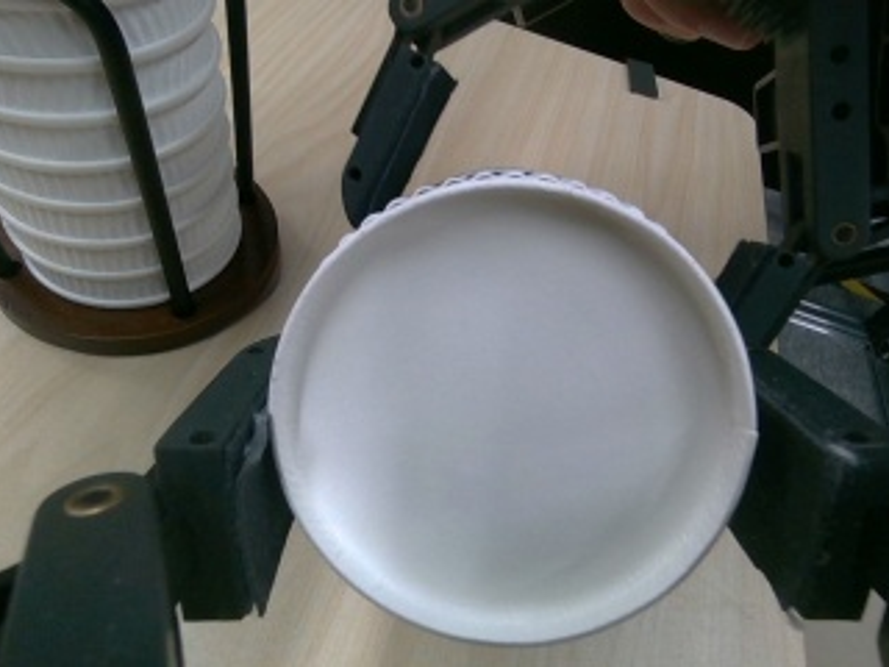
| the paper cup at pixel (512, 409) grip opening (meters) | 0.059 |
